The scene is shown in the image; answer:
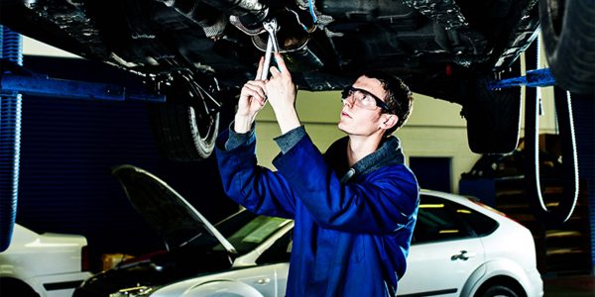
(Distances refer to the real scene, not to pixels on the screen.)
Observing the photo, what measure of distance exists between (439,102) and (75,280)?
6391 mm

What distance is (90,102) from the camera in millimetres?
7809

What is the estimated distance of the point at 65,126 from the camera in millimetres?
7625

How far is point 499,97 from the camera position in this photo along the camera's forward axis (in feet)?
9.93

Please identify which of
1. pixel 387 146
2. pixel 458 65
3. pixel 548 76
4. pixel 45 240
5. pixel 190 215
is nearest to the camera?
pixel 387 146

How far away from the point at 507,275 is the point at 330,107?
14.1 feet

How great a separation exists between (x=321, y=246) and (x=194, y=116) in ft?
5.40

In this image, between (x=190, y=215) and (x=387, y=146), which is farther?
(x=190, y=215)

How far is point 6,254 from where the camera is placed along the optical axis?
4.50 meters

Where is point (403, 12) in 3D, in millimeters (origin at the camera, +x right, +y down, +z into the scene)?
(370, -477, 2123)

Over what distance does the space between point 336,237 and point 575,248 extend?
763 cm

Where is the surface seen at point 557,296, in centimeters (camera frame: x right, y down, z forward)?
(298, 170, 695)

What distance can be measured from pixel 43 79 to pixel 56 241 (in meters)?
2.70

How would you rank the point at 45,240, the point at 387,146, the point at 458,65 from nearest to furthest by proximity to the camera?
the point at 387,146
the point at 458,65
the point at 45,240

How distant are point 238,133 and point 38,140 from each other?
6.46 m

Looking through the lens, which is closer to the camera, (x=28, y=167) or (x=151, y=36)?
(x=151, y=36)

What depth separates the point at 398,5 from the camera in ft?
6.97

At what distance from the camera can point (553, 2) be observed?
131cm

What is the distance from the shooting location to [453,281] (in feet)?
14.6

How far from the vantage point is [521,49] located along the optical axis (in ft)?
8.17

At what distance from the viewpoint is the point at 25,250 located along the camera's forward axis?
4516 millimetres

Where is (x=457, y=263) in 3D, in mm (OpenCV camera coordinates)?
(1185, 854, 4488)

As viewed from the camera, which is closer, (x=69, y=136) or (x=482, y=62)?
(x=482, y=62)
